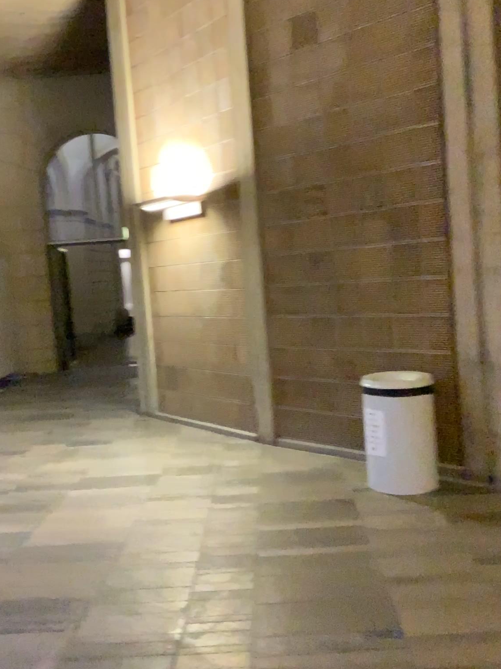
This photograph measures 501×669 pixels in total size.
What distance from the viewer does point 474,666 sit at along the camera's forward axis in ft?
8.44

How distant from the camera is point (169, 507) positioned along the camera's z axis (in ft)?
14.7

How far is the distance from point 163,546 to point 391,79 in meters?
3.34

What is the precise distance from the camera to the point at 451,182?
453 cm

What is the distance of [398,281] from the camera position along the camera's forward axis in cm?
490

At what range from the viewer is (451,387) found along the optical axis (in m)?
4.75

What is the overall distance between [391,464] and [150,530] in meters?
1.56

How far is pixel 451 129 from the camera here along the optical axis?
449 cm

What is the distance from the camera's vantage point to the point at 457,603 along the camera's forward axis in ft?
9.92

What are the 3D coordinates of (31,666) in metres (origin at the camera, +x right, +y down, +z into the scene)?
(-0.84, 1.27, 2.78)

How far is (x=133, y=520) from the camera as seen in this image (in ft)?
14.1

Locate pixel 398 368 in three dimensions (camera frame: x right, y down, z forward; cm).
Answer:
(103, 23, 495)

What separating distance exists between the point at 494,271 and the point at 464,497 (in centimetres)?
139

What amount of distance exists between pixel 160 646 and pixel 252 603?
48 centimetres

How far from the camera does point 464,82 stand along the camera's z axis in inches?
173

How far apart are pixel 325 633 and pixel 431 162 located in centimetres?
306

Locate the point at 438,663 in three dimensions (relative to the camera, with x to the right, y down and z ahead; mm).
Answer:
(677, 1183, 2607)
